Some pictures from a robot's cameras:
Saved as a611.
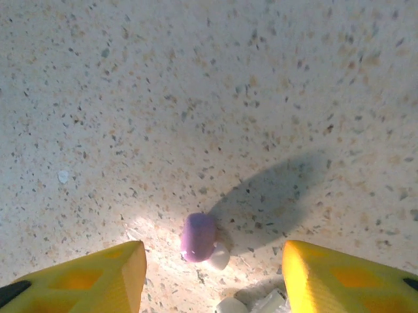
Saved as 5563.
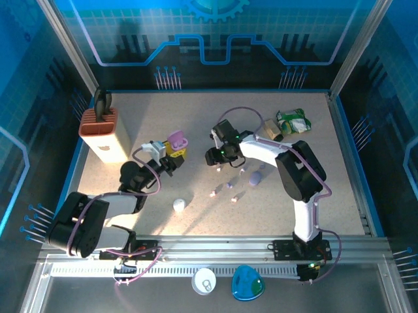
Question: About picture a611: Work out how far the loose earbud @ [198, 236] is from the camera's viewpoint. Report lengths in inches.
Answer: 4.1 inches.

